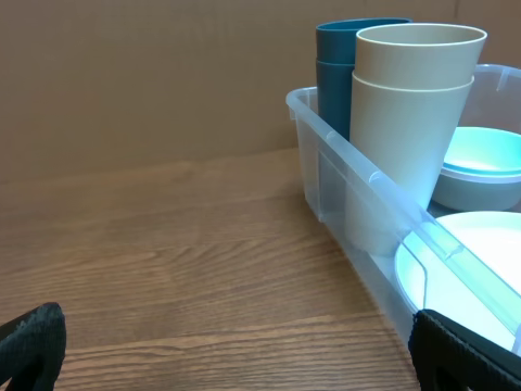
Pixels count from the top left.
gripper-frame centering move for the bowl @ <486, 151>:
0.294 meters to the right; 0.064 meters down
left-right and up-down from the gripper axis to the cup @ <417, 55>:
0.121 meters to the right; 0.053 meters up
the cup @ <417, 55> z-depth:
0.241 meters
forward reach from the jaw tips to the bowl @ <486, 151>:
0.332 meters
